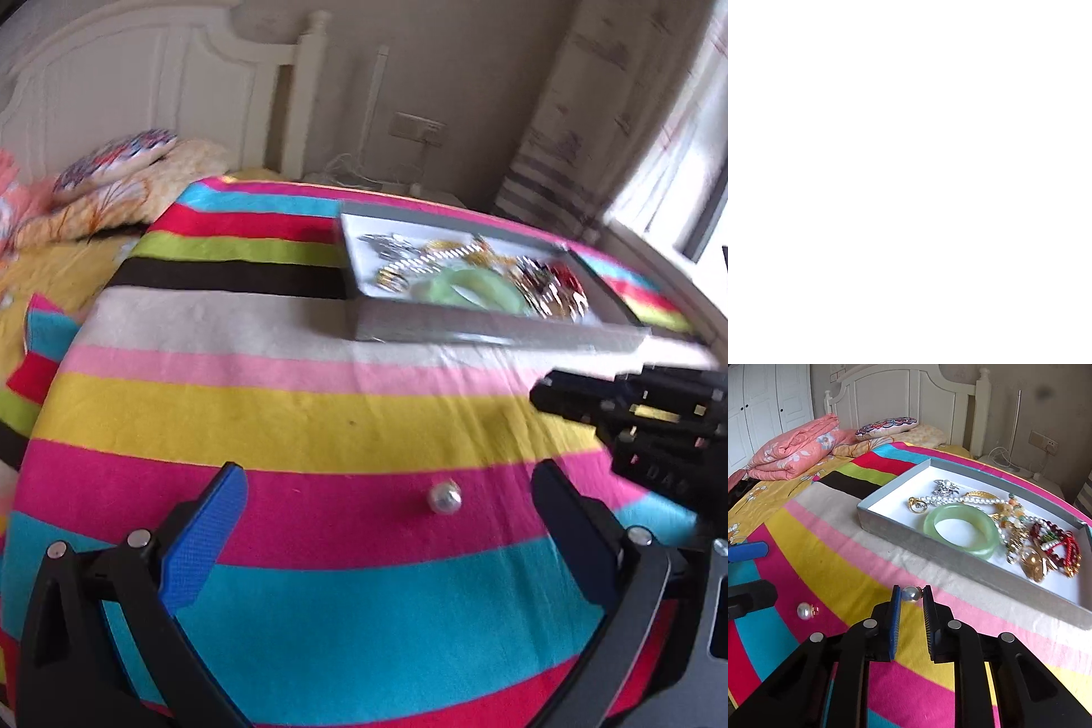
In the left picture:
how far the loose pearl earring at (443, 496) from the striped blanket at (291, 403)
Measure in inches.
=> Approximately 3.4 inches
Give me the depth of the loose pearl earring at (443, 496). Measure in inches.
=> Approximately 5.3 inches
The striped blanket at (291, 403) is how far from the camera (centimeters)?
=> Approximately 16.9 centimeters
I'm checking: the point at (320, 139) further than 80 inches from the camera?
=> No
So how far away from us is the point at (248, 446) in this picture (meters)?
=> Approximately 0.148 meters
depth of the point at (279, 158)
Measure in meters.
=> Approximately 0.916 meters
